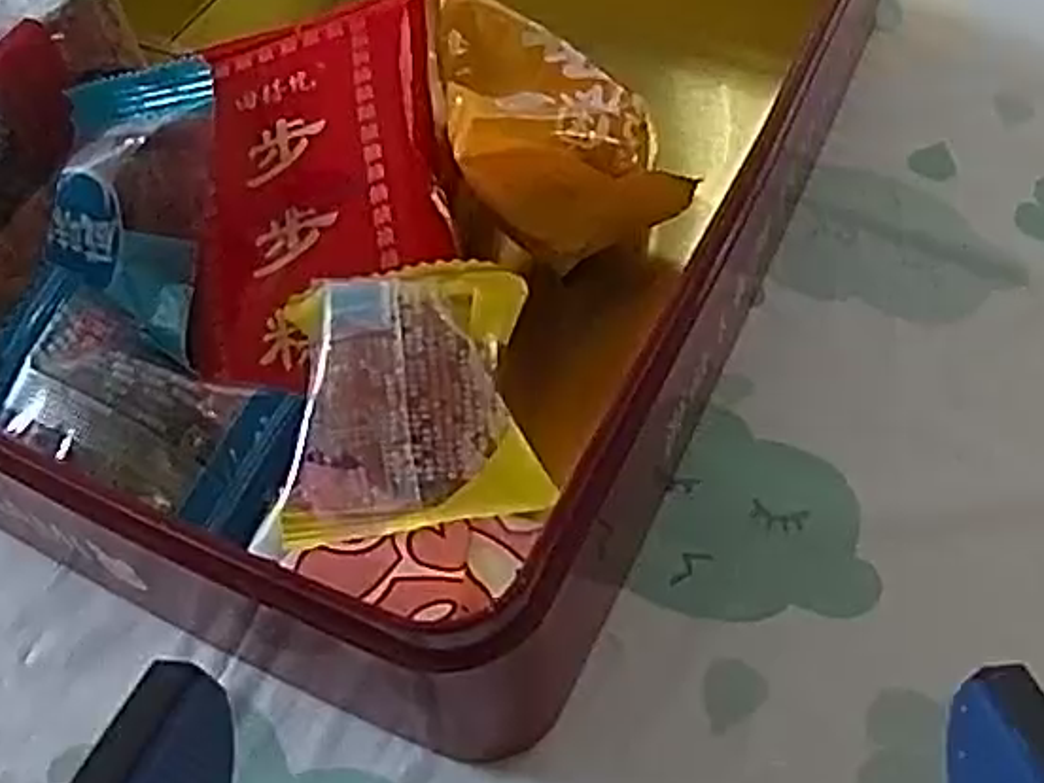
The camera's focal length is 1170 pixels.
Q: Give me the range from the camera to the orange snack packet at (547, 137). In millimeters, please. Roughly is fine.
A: 208 mm
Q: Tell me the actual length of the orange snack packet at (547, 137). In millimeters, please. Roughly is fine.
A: 60 mm
